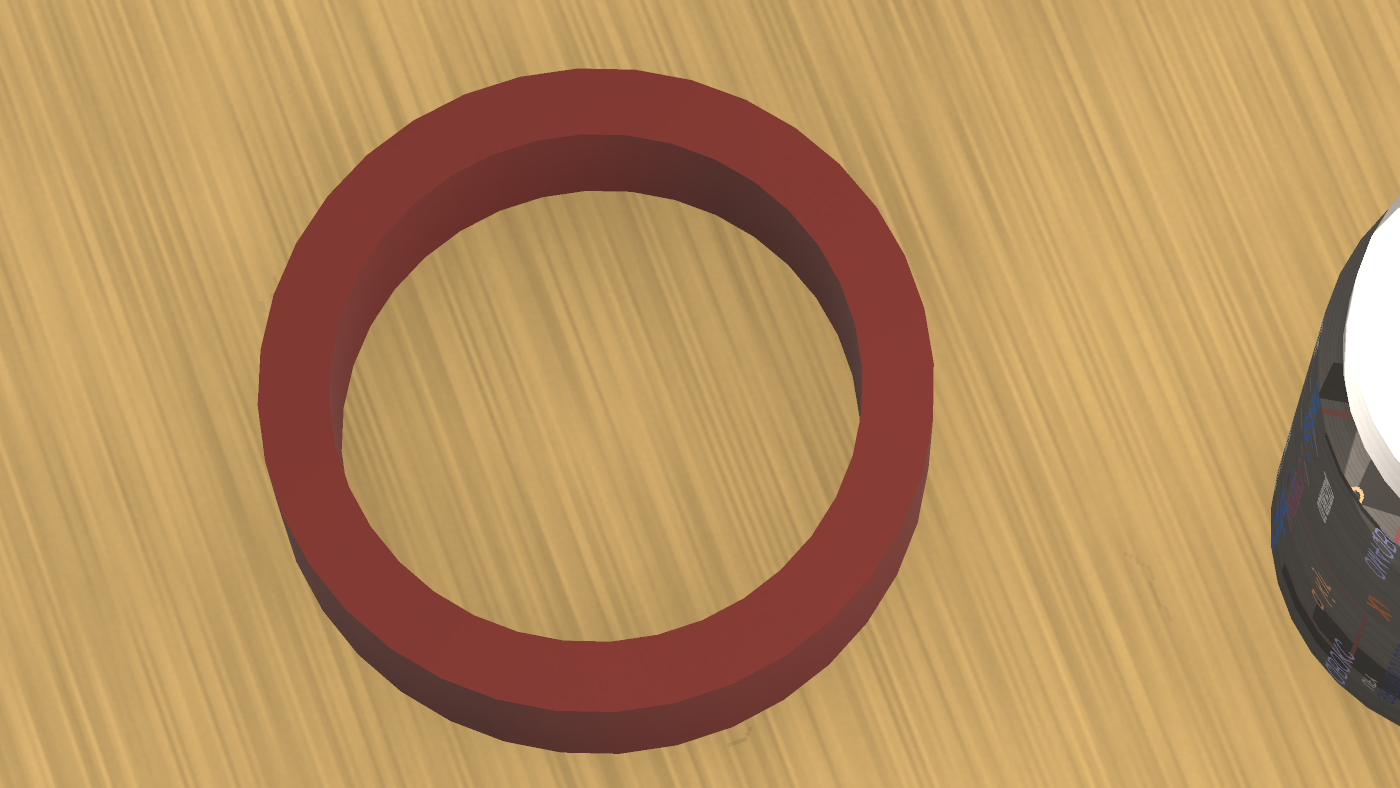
The width of the roll of tape at <519, 165> is 3.8 in.
